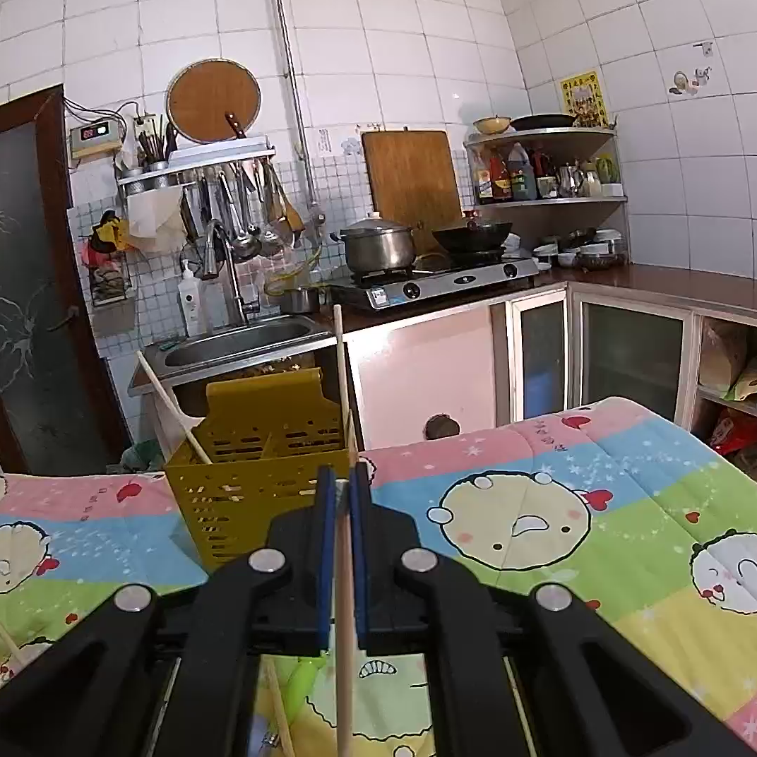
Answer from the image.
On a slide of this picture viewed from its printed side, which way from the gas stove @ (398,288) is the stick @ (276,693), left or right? left
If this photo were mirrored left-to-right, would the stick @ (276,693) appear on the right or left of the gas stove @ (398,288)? right
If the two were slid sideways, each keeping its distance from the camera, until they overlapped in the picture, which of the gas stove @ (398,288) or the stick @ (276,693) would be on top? the stick
